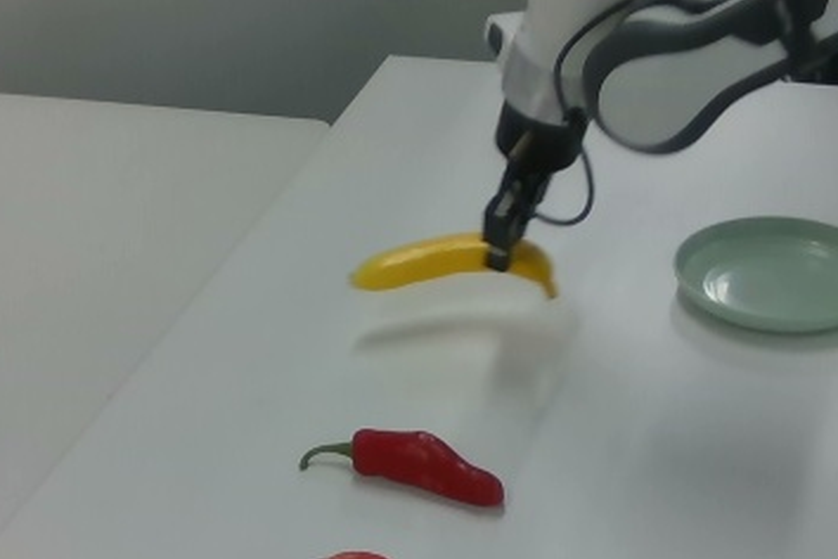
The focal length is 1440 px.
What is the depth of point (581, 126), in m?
1.201
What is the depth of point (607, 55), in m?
1.036
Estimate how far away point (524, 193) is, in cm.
123.9
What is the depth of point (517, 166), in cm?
122.7
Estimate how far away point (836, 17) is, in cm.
95.3
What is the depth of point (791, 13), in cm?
96.1
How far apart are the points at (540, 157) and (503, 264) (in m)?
0.136
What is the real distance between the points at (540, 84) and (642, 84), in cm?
14.8
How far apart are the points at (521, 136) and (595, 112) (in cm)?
14.6
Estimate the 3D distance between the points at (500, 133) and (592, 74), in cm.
18.3
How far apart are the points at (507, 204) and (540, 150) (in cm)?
5.5
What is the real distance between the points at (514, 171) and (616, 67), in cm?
21.1
